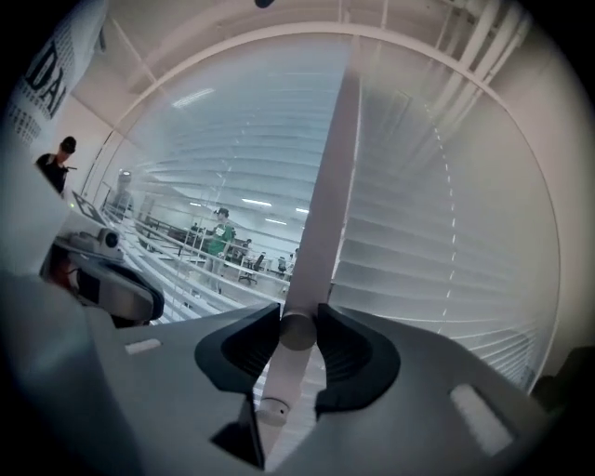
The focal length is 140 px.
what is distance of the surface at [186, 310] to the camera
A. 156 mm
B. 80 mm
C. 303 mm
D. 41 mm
A.
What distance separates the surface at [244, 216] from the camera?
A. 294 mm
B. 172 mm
B.
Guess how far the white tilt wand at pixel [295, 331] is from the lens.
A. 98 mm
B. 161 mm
A.
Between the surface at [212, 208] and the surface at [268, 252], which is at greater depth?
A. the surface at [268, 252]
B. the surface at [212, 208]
B.
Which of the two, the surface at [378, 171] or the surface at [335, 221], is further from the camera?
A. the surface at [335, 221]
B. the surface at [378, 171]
B.
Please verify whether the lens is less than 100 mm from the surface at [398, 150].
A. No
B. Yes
A.
